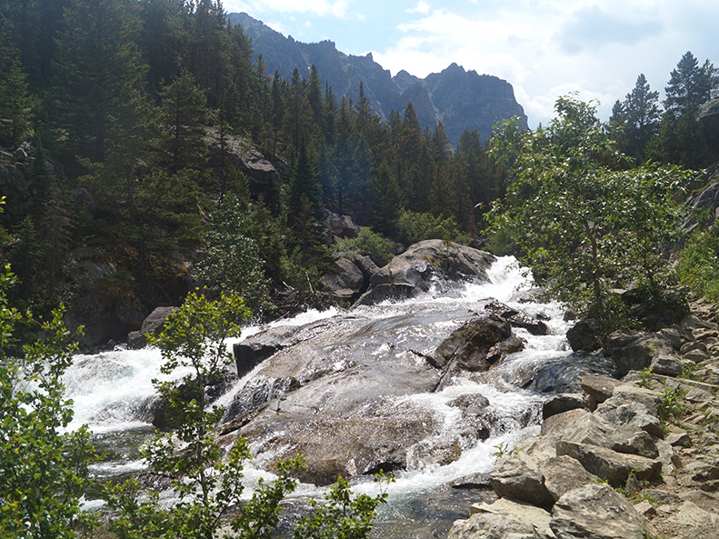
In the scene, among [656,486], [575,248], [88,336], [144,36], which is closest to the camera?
[656,486]

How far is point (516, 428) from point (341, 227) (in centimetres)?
4690

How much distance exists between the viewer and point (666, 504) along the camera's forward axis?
485 centimetres

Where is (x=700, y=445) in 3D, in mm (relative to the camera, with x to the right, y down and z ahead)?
(4464, 2313, 5908)

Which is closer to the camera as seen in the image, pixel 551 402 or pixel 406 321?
pixel 551 402

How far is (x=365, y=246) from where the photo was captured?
44.6 m

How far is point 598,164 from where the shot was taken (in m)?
11.5

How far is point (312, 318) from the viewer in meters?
26.0

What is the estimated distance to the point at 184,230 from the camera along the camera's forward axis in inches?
1172

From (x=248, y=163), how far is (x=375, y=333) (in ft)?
109

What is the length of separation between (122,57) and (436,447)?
3917 cm

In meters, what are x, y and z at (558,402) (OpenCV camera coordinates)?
(4.16, 2.78, 9.33)

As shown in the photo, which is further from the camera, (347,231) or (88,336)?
(347,231)

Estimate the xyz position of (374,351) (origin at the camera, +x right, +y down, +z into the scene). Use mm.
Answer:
(525, 2853, 15338)

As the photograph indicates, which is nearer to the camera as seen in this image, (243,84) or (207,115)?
(207,115)

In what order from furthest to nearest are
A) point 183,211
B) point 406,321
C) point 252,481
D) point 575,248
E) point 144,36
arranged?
point 144,36 → point 183,211 → point 406,321 → point 575,248 → point 252,481

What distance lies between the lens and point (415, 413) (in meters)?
10.5

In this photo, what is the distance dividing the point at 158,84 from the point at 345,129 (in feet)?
97.5

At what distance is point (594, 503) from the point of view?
437 cm

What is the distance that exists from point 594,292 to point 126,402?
1633cm

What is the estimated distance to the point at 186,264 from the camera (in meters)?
30.6

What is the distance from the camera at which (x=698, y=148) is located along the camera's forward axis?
47.0 metres

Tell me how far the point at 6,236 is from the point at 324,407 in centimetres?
2078
